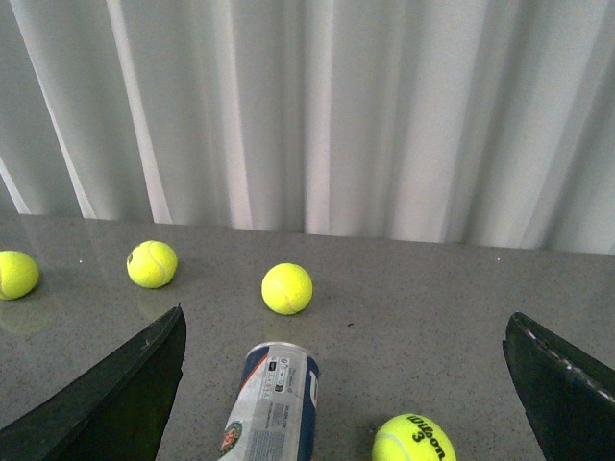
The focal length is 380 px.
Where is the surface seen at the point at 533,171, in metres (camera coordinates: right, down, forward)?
(0.357, -0.101, 0.600)

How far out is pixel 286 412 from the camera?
31.7 centimetres

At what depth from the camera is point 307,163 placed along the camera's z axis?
0.65 m

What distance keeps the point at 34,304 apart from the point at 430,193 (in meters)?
0.62

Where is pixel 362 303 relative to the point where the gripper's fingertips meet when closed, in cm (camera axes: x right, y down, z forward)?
(6.9, 7.4, 43.7)

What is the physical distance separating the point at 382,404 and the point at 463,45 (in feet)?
1.56

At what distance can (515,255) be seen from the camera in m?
0.65

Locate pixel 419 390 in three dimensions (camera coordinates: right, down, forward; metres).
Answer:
(0.121, 0.169, 0.414)

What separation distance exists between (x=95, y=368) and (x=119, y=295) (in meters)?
0.53

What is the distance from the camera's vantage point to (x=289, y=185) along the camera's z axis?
691mm

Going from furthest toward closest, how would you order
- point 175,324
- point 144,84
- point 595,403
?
point 144,84 > point 175,324 > point 595,403

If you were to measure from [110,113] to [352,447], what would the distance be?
64.0 centimetres

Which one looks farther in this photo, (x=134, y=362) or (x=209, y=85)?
(x=209, y=85)

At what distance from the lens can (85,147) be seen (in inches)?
26.35

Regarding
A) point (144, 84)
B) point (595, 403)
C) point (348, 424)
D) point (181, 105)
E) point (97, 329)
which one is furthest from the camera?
point (181, 105)

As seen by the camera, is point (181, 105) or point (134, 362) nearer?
point (134, 362)

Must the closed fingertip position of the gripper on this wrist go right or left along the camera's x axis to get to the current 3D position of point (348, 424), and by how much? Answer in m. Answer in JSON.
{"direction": "right", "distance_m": 0.033}

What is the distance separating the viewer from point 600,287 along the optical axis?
57.9 cm

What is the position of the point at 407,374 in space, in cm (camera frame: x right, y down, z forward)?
(11.4, 15.8, 43.3)

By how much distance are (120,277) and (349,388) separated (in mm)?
389

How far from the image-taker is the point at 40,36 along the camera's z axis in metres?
0.56

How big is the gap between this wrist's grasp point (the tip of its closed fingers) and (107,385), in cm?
5.4

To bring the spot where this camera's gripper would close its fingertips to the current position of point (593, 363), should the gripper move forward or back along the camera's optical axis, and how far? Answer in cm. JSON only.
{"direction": "back", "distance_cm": 2.3}

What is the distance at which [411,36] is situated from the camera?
1.752 ft

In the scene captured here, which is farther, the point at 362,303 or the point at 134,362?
the point at 362,303

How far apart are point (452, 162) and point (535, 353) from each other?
56.5cm

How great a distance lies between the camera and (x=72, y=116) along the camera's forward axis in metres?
0.63
